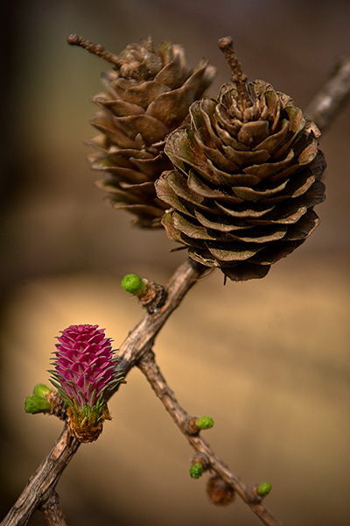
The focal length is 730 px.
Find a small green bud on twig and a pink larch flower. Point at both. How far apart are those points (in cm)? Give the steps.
Small green bud on twig: pixel (145, 292), depth ≈ 11.5 cm
Pink larch flower: pixel (85, 378), depth ≈ 10.2 cm
Gap across the image ≈ 1.4 cm
Depth gap = 11.5 − 10.2 = 1.3 cm
Straight-line distance = √(gap across the image² + depth gap²) = √(1.4² + 1.3²) = 1.9 cm
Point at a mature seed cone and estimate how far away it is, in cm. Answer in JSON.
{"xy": [243, 178], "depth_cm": 10.1}
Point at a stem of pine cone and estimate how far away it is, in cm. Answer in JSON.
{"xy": [235, 71], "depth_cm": 9.9}
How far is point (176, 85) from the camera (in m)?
0.12
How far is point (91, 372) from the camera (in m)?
0.10
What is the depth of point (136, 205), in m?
0.12
